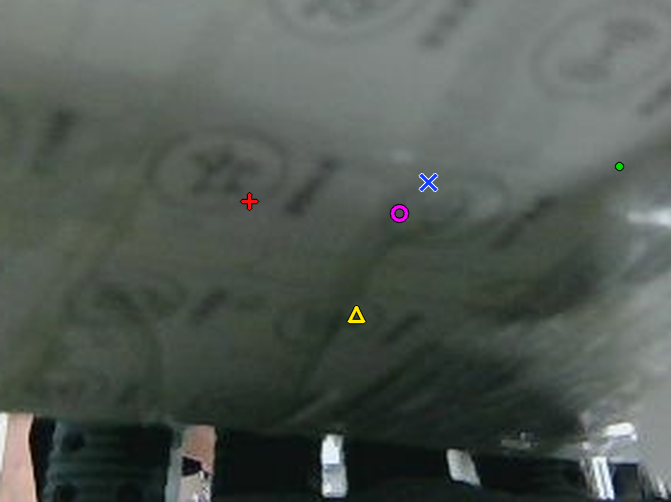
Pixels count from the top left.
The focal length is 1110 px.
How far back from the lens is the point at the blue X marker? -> approx. 10.0 cm
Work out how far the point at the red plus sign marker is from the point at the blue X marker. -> approx. 1.6 cm
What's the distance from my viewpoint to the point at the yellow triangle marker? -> approx. 11.6 cm
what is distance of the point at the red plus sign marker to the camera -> approx. 9.8 cm
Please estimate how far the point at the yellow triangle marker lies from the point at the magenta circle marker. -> approx. 1.7 cm
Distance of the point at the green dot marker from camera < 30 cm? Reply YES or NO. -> YES
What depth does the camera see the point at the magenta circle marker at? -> approx. 10.3 cm
